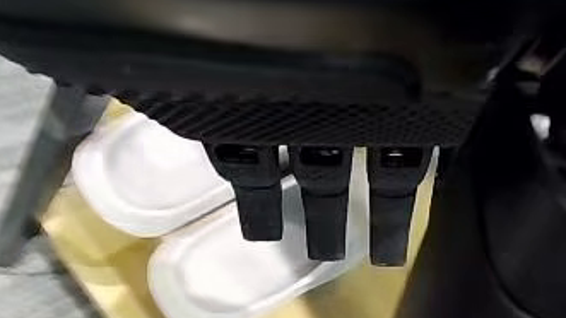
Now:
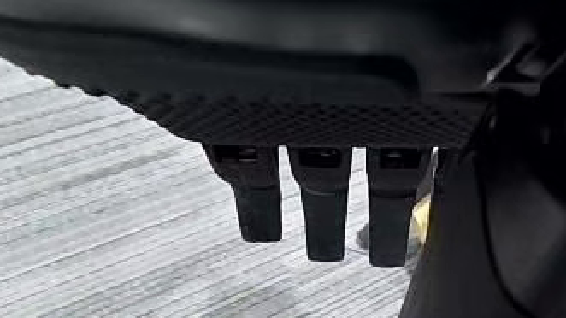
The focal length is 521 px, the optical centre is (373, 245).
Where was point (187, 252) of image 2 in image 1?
out of view
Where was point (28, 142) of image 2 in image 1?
out of view
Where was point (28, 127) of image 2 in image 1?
out of view
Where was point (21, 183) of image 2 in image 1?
out of view
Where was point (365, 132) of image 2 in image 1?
on the gripper
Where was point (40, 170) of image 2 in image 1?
out of view
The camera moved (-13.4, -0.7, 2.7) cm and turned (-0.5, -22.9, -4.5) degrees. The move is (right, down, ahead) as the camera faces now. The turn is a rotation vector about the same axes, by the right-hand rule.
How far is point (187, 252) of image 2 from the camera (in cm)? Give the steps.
Same point in image 1: out of view, so can't triangulate
Depth by eye ≈ 55.6 cm
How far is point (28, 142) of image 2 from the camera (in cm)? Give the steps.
Same point in image 1: out of view, so can't triangulate
Depth by eye ≈ 53.2 cm
